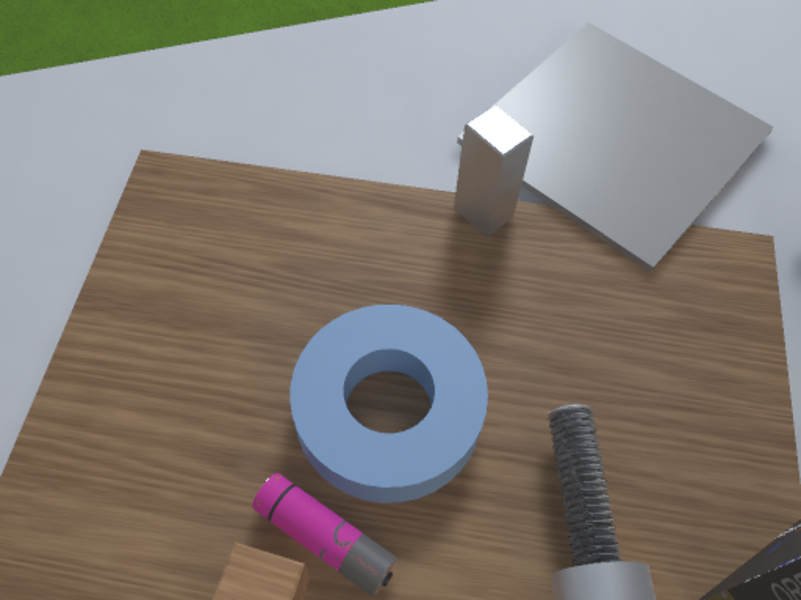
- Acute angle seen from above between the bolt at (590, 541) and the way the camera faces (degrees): 6°
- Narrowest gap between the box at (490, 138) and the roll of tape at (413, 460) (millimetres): 53 mm
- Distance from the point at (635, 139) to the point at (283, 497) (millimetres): 222 mm
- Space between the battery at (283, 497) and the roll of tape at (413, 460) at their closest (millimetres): 9 mm
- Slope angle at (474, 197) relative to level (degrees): 90°
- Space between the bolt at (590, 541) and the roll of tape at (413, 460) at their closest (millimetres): 22 mm
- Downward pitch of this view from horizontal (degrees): 60°
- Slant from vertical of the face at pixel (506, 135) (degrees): 90°
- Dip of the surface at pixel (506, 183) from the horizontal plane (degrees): 90°
